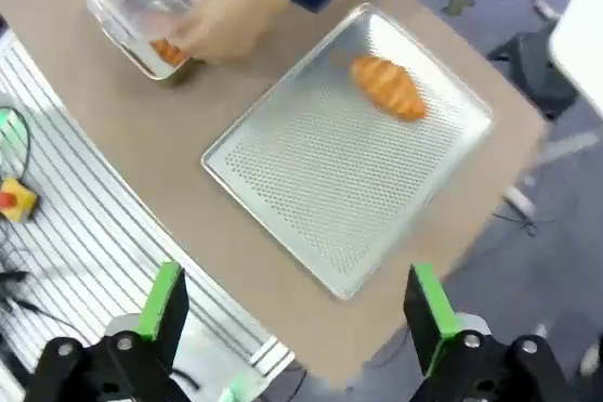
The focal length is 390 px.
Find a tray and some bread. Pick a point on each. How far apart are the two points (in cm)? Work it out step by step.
Tray: pixel (336, 174), depth ≈ 60.4 cm
Bread: pixel (382, 79), depth ≈ 58.9 cm
Gap across the image ≈ 16.4 cm
Depth gap = 60.4 − 58.9 = 1.5 cm
Total distance = √(gap across the image² + depth gap²) = √(16.4² + 1.5²) = 16.5 cm
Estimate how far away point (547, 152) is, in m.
1.060
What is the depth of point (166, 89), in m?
0.630
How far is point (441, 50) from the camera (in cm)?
65.0
